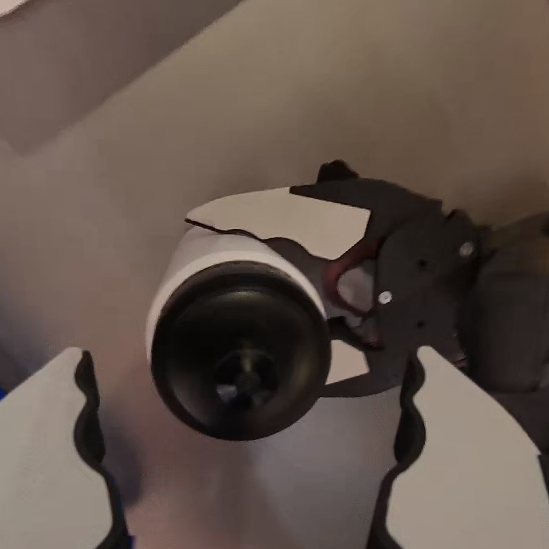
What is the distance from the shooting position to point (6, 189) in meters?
0.325

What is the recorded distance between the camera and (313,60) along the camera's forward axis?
34.5 cm

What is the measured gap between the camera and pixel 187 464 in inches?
14.88

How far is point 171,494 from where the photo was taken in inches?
14.98

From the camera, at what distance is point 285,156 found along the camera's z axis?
1.154 ft

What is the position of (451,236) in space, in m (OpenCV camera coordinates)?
(0.082, -0.014, 0.229)

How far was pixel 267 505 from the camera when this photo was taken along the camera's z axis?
1.304 ft

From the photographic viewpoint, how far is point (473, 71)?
1.190ft

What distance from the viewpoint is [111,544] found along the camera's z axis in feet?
0.199

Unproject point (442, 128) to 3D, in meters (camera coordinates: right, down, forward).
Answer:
(0.118, -0.096, 0.366)

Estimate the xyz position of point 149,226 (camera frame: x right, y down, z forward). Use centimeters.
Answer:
(-9.3, -3.0, 34.4)

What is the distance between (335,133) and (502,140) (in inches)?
4.94

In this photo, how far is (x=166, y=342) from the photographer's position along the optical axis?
0.151 metres
